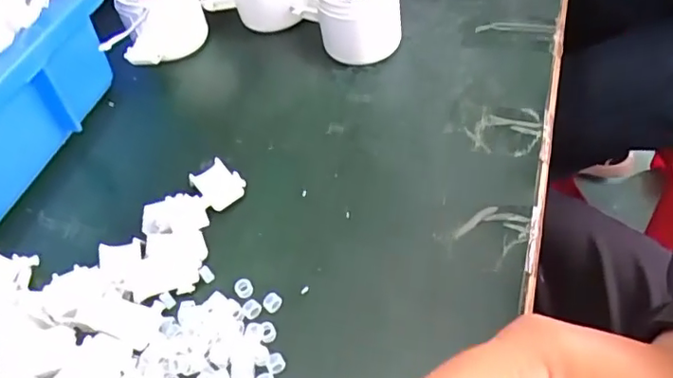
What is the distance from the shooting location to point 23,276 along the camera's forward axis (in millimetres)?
325

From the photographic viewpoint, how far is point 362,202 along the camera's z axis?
34.2 centimetres

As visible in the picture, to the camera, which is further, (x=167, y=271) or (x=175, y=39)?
(x=175, y=39)

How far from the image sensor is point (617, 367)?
17.8cm

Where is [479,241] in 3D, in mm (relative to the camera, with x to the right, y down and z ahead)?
(79, 29, 314)

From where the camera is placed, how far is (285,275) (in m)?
0.316

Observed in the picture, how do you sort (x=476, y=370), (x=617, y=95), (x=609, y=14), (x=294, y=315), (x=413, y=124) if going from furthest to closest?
(x=609, y=14) > (x=617, y=95) > (x=413, y=124) > (x=294, y=315) > (x=476, y=370)

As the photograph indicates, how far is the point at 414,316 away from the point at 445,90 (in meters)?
0.179

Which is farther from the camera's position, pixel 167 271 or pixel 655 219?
pixel 655 219

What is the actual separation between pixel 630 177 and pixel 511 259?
1094 millimetres

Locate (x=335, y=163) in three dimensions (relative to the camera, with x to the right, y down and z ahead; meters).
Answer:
(-0.001, -0.016, 0.363)

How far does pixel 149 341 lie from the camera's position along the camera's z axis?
0.294 metres

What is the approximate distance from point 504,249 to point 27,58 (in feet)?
0.961

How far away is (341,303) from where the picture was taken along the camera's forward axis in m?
0.304

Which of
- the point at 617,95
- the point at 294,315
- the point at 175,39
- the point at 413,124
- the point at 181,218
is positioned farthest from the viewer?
the point at 617,95

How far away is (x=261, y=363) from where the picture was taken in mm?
281

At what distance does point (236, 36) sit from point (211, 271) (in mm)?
226

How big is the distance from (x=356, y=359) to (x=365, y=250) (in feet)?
0.199

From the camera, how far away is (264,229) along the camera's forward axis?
1.115 feet

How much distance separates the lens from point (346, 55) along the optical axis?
1.388ft

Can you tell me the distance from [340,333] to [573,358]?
0.138m

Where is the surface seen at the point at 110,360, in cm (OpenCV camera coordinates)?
(-10.8, 8.3, 28.6)

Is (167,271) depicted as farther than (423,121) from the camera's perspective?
No
